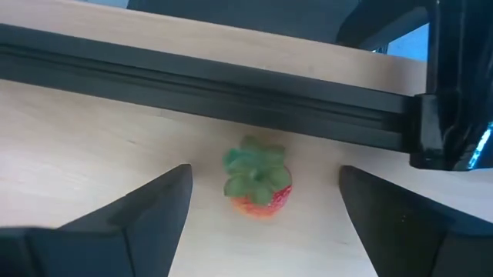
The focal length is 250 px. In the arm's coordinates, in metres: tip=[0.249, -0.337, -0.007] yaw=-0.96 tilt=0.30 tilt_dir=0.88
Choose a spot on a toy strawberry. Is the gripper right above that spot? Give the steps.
Toy strawberry: at (258, 185)
Going straight down, the gripper lands at: (271, 181)
Error right in the picture ≈ -0.005 m
Error up in the picture ≈ 0.002 m
Picture right, in the arm's axes = (cos(yaw), sin(yaw)) = (cos(-0.96), sin(-0.96)) = (0.574, -0.819)
Picture up, in the arm's axes = (-sin(yaw), cos(yaw)) = (0.819, 0.574)
Move = error right × picture right + error up × picture up = -0.005 × (0.574, -0.819) + 0.002 × (0.819, 0.574) = (-0.001, 0.005) m
Target = tip + move = (0.249, -0.337) + (-0.001, 0.005) = (0.248, -0.332) m
Length of the move = √((-0.001)² + 0.005²) = 0.005 m
Lined up (within 0.02 m)? 0.005 < 0.02, so yes
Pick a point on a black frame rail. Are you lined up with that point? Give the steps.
Black frame rail: at (199, 81)
Going straight down, the gripper lands at: (271, 181)
Error right in the picture ≈ -0.024 m
Error up in the picture ≈ 0.040 m
Picture right, in the arm's axes = (cos(yaw), sin(yaw)) = (cos(-0.96), sin(-0.96)) = (0.574, -0.819)
Picture up, in the arm's axes = (-sin(yaw), cos(yaw)) = (0.819, 0.574)
Move = error right × picture right + error up × picture up = -0.024 × (0.574, -0.819) + 0.040 × (0.819, 0.574) = (0.019, 0.043) m
Target = tip + move = (0.249, -0.337) + (0.019, 0.043) = (0.268, -0.294) m
Length of the move = √(0.019² + 0.043²) = 0.047 m
Lined up (within 0.02 m)? 0.047 ≥ 0.02, so no
